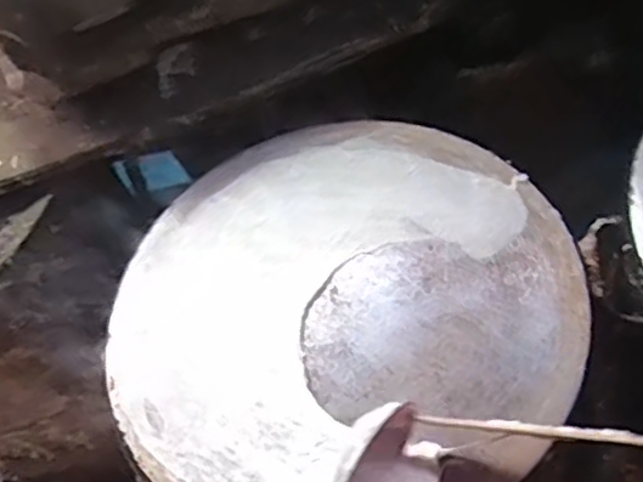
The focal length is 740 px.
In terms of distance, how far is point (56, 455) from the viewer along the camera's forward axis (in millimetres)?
1041

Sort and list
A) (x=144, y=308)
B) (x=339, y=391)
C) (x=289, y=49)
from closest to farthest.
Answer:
(x=339, y=391)
(x=144, y=308)
(x=289, y=49)

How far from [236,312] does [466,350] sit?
0.186 metres

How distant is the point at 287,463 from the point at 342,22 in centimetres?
47.3

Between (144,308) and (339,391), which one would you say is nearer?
(339,391)

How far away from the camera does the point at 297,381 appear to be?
22.76 inches

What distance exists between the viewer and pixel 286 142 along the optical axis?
72.4cm

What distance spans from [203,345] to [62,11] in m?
0.363

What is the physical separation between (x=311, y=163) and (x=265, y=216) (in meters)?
0.067

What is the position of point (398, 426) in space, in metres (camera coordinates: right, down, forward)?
(0.055, 0.132, 0.520)

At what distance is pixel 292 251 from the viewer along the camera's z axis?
0.643 m

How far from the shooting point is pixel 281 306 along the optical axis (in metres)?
0.613

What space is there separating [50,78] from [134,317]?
0.241m

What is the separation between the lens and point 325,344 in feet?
1.938

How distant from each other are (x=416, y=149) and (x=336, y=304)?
6.75 inches

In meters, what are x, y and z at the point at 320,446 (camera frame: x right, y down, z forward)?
(0.002, 0.151, 0.548)

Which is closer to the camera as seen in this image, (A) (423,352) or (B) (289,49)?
(A) (423,352)

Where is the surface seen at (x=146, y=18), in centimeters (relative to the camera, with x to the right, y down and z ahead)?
(-15.1, -20.4, 76.3)

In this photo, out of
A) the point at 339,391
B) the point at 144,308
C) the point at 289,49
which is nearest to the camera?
the point at 339,391

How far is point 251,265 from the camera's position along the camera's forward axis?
2.114 feet

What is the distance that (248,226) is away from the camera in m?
0.671

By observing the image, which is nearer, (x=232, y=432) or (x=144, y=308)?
(x=232, y=432)

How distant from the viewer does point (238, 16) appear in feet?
2.580
